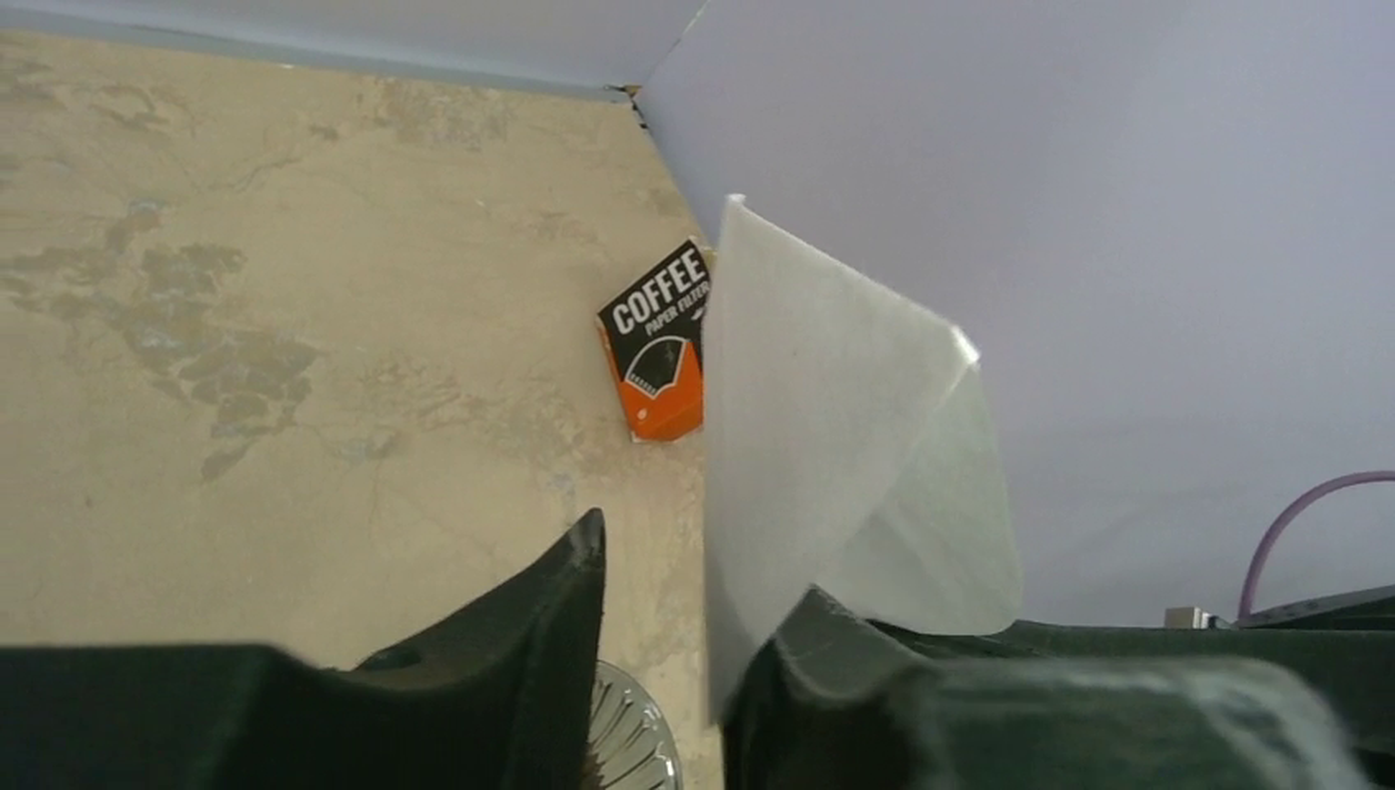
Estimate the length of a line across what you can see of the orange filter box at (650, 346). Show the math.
Actual span ≈ 15.8 cm
Endpoints: (645, 440), (656, 266)
Apparent span = √((656 - 645)² + (440 - 266)²) = 174 px
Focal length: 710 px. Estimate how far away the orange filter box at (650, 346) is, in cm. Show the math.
Distance = focal length × actual span / apparent span = 710 × 15.8 / 174 = 64.5 cm
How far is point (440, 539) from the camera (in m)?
0.50
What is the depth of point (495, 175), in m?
0.69
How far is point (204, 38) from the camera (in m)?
0.56
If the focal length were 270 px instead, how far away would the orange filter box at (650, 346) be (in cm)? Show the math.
Distance = focal length × actual span / apparent span = 270 × 15.8 / 174 = 24.5 cm
